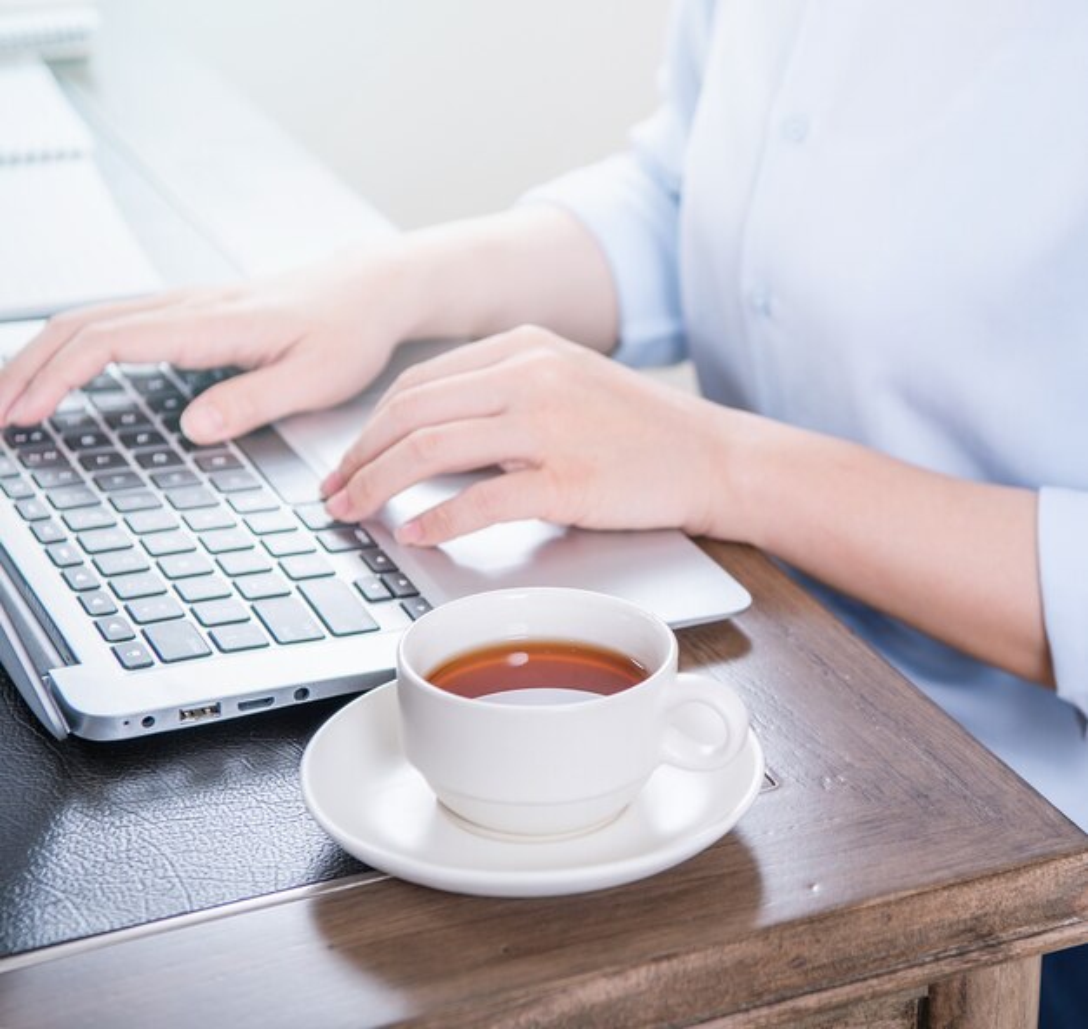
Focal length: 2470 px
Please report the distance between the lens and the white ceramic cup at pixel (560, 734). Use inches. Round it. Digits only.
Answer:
30
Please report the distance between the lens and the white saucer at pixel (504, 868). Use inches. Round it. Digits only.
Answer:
30
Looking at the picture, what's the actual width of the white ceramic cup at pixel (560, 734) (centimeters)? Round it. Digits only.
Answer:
8
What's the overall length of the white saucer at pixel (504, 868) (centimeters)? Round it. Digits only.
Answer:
13
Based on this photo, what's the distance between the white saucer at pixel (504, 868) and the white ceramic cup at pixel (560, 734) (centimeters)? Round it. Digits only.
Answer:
5
